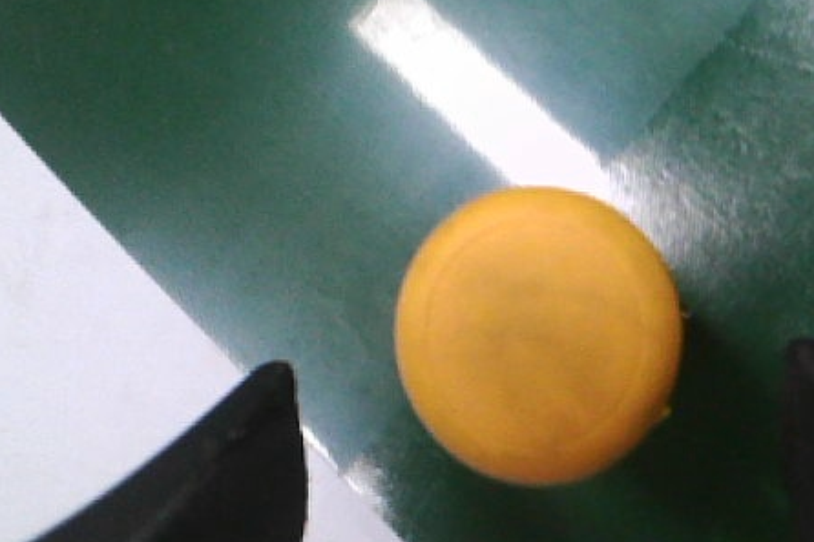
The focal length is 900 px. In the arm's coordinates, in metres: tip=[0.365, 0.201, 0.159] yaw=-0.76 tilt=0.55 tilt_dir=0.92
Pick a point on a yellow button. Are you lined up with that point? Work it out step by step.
Yellow button: pixel (539, 322)
Spot straight below the gripper: (561, 414)
Gap right in the picture ≈ -0.003 m
Gap up in the picture ≈ 0.014 m
Picture right, in the arm's axes = (cos(yaw), sin(yaw)) = (cos(-0.76), sin(-0.76)) = (0.725, -0.689)
Picture up, in the arm's axes = (-sin(yaw), cos(yaw)) = (0.689, 0.725)
Move = gap right · picture right + gap up · picture up = -0.003 · (0.725, -0.689) + 0.014 · (0.689, 0.725) = (0.007, 0.012) m
New position = tip + move = (0.365, 0.201) + (0.007, 0.012) = (0.372, 0.213) m
Length of the move = √(0.007² + 0.012²) = 0.014 m
Lined up (within 0.02 m)? 0.014 < 0.02, so yes
